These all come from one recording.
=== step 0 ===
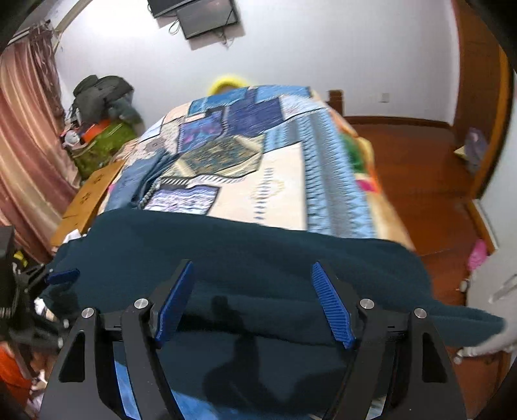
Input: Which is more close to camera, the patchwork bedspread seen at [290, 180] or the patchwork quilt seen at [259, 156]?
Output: Looking at the patchwork bedspread seen at [290, 180] and the patchwork quilt seen at [259, 156], the camera sits closer to the patchwork bedspread.
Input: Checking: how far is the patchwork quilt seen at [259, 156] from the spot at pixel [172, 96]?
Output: The straight-line distance between the patchwork quilt seen at [259, 156] and the spot at pixel [172, 96] is 143.6 cm.
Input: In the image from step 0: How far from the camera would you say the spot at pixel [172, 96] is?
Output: From the lens, the spot at pixel [172, 96] is about 136.3 cm away.
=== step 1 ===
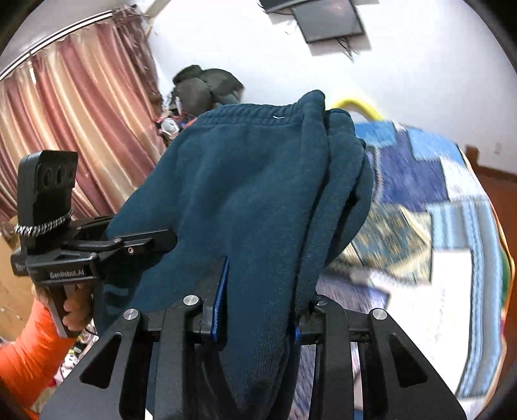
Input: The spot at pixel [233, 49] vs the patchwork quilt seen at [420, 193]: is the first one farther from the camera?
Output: Yep
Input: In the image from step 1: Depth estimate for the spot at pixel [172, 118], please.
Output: The distance from the camera to the spot at pixel [172, 118] is 164.4 cm.
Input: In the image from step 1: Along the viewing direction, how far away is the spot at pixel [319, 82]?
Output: Along the camera's viewing axis, the spot at pixel [319, 82] is 110.4 cm out.
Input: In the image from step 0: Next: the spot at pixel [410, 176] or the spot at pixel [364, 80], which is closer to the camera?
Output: Of the spot at pixel [410, 176] and the spot at pixel [364, 80], the lower depth value goes to the spot at pixel [410, 176].
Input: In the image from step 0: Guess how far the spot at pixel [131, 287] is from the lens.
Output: The camera sees the spot at pixel [131, 287] at a depth of 20.0 cm.
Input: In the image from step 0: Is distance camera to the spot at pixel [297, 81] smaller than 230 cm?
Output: Yep
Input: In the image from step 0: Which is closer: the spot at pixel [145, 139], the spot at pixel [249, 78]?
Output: Of the spot at pixel [145, 139] and the spot at pixel [249, 78], the one in front from the camera's view is the spot at pixel [145, 139].
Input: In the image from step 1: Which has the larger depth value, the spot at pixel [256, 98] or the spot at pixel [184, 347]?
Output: When the spot at pixel [256, 98] and the spot at pixel [184, 347] are compared by camera distance, the farther is the spot at pixel [256, 98].
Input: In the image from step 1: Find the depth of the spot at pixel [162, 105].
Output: The estimated depth of the spot at pixel [162, 105] from the camera is 163.7 cm.
